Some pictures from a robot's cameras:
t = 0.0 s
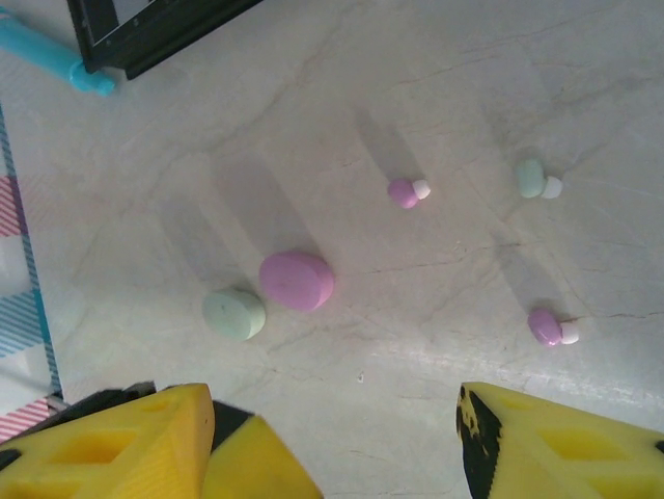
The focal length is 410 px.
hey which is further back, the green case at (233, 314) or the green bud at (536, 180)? the green case
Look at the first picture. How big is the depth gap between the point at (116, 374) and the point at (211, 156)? 163 mm
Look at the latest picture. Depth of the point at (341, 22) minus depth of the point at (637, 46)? 74 mm
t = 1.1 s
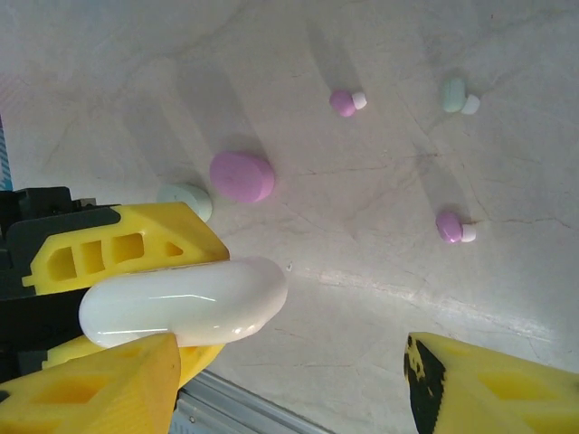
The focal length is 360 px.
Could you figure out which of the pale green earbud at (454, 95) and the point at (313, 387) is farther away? the point at (313, 387)
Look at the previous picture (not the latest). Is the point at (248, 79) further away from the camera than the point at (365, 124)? yes
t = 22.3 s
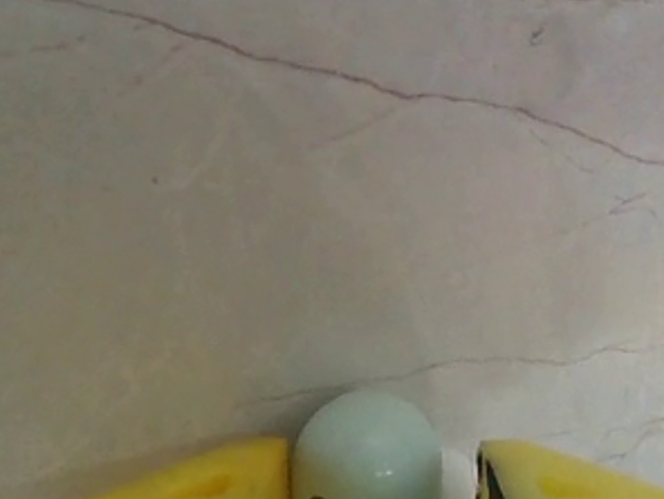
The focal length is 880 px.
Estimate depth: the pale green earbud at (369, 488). 90 mm
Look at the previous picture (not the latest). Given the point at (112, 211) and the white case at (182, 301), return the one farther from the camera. the point at (112, 211)
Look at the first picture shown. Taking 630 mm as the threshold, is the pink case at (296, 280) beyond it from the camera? no
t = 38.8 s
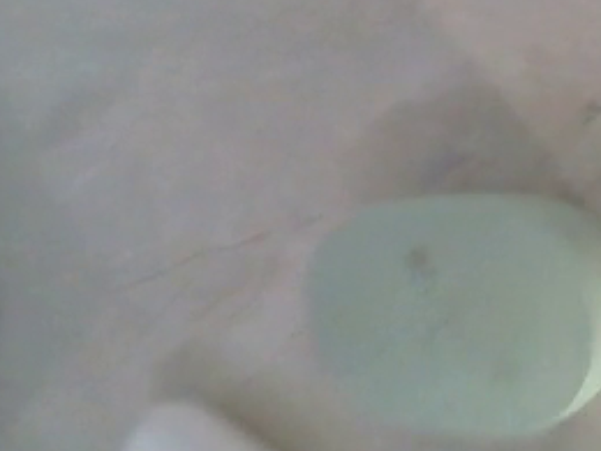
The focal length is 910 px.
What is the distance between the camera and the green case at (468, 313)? 146 mm
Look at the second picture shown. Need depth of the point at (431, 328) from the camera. 279 mm
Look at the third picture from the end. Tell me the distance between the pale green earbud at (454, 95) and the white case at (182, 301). 213 mm
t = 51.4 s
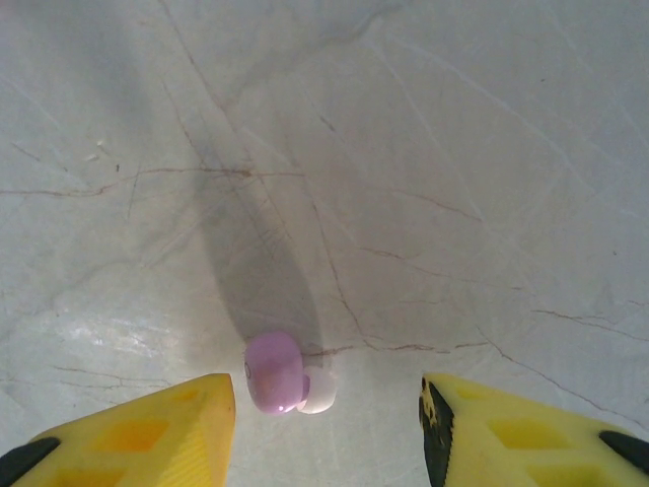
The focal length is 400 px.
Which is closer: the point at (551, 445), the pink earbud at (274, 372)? the point at (551, 445)
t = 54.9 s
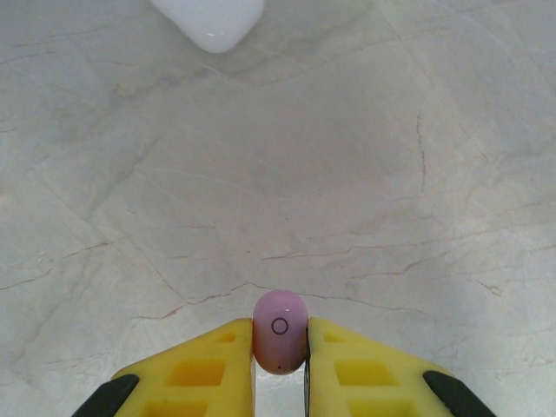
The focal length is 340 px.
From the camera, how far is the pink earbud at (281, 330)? 88 mm
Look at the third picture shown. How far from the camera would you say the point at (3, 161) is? 71 mm
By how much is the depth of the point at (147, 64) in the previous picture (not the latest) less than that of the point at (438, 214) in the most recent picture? 103 mm
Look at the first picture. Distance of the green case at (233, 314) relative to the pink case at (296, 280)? 79 mm
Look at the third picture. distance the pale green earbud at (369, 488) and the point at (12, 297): 39 mm
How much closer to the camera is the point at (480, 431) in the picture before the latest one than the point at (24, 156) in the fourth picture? 207 mm
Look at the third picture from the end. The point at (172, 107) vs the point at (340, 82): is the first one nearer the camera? no
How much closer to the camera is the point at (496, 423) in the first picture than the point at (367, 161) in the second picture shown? 203 mm
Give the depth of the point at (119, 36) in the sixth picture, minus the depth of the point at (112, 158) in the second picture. -241 mm
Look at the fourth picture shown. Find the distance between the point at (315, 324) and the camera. 169 mm
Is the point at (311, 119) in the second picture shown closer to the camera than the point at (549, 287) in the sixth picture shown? no
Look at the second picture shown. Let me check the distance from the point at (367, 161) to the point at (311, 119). 58 mm
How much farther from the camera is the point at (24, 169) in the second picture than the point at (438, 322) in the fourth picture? 389 mm
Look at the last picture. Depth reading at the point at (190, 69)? 189 mm
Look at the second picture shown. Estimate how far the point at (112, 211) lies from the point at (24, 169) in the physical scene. 548 mm
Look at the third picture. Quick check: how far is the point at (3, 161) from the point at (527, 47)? 49 mm
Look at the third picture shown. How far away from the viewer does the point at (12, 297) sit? 77 mm
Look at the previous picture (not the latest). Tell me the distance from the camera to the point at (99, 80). 92 mm
